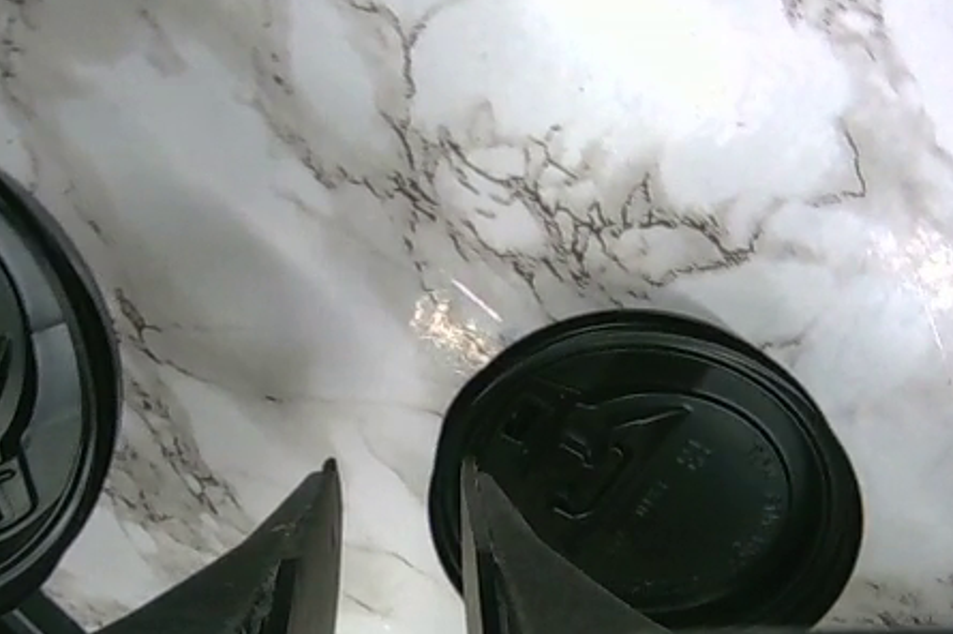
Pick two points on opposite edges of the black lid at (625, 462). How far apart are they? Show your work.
Real size ≈ 9.3 cm
Endpoints: (445, 429), (860, 505)
Size in pixels = √((860 - 445)² + (505 - 429)²) = 422 px
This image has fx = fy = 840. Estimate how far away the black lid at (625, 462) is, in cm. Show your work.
Depth = focal length · real size / size in pixels = 840 · 9.3 / 422 = 18.5 cm
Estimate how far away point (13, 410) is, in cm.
15.1
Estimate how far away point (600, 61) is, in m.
0.20
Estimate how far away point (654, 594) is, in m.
0.20
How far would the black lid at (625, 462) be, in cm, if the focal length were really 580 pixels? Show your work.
Depth = focal length · real size / size in pixels = 580 · 9.3 / 422 = 12.8 cm
